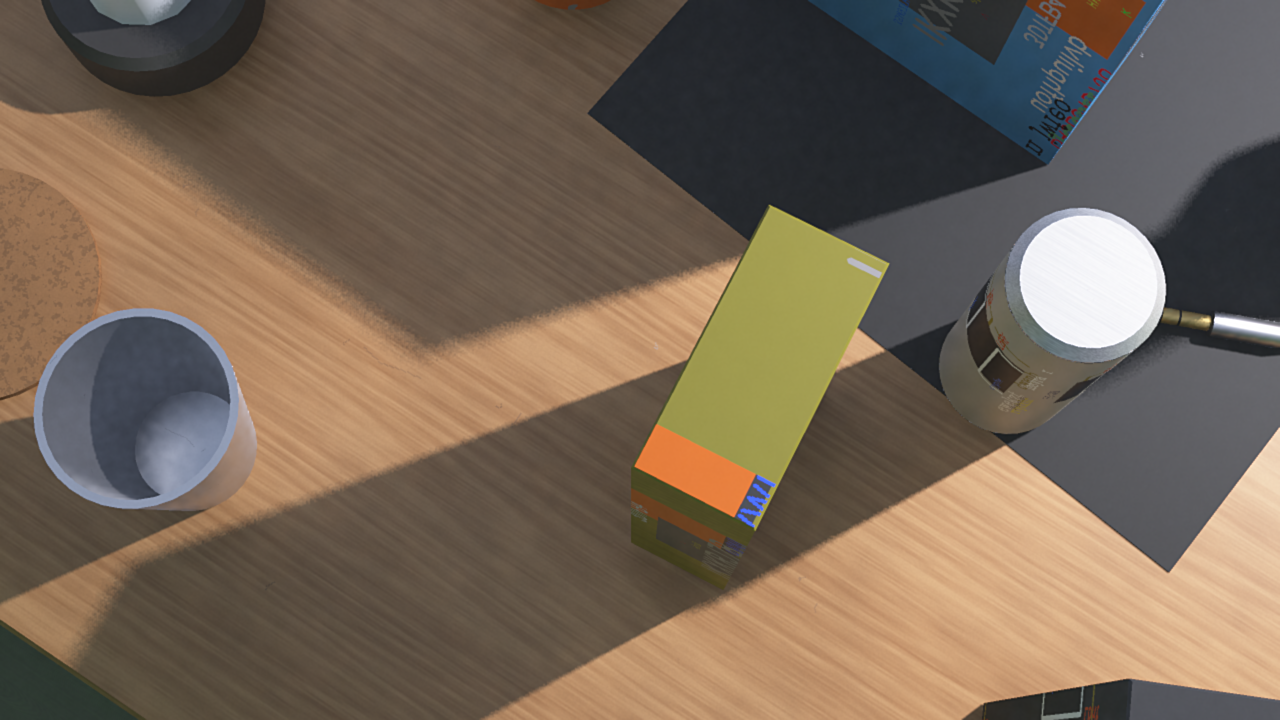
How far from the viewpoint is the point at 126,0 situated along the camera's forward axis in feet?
2.199

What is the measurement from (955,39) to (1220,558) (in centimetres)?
22.9

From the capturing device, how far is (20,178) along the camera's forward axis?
71.0cm

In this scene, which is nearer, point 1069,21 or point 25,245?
point 1069,21

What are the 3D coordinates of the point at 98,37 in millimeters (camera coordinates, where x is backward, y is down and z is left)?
(-691, -129, 217)

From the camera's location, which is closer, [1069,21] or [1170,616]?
[1069,21]

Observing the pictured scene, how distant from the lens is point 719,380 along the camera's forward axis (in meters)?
0.513

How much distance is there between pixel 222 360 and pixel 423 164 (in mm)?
144

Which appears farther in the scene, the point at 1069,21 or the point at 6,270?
the point at 6,270

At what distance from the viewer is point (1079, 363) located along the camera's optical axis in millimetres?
566

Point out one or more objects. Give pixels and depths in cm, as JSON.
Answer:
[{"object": "cup", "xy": [145, 414], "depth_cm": 68.6}, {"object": "plug", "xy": [1227, 326], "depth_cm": 69.1}]

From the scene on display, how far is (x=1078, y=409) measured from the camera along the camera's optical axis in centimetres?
69.3

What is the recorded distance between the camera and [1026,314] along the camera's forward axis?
565 mm

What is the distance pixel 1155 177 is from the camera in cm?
71.6

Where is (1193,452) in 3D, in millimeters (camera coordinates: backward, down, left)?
(-690, 37, -221)

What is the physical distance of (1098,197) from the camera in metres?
0.714

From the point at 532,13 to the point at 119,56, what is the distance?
6.68 inches

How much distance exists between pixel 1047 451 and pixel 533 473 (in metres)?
0.205
